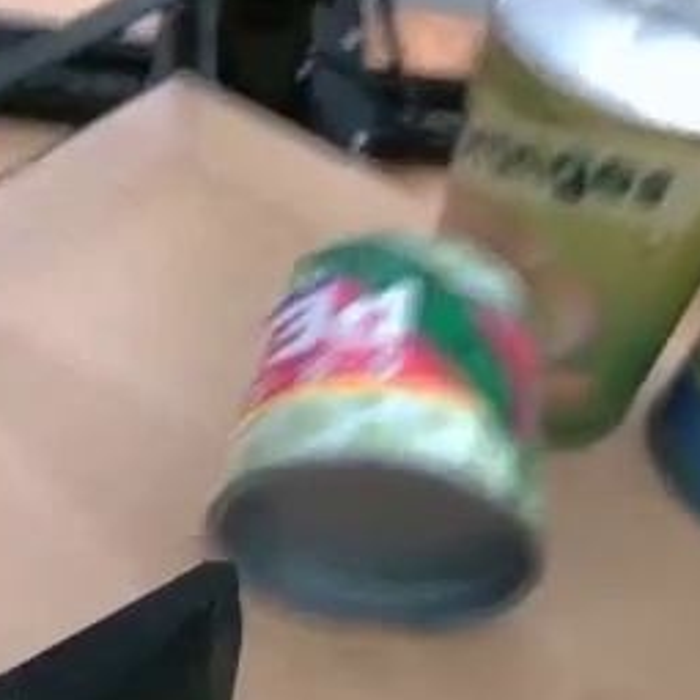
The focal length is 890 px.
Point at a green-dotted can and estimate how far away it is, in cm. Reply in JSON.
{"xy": [377, 503], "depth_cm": 16.8}
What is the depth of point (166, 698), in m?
0.083
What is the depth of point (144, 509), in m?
0.200
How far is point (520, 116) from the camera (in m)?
0.168
